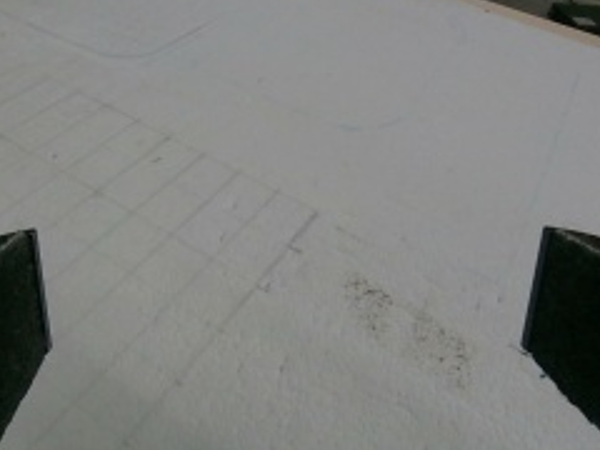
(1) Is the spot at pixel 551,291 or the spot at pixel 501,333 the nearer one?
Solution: The spot at pixel 551,291
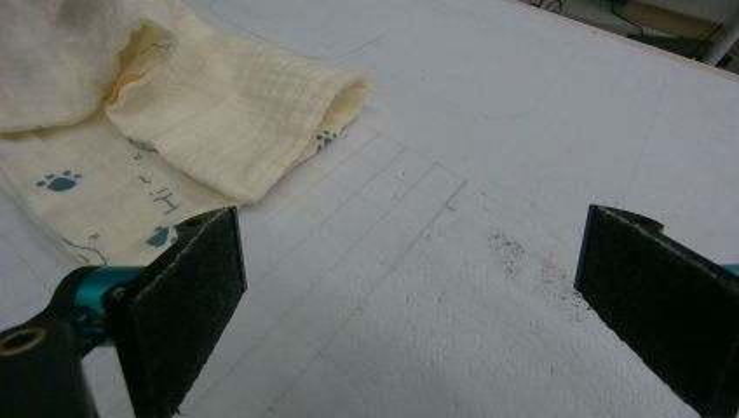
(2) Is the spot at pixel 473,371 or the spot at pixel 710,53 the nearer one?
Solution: The spot at pixel 473,371
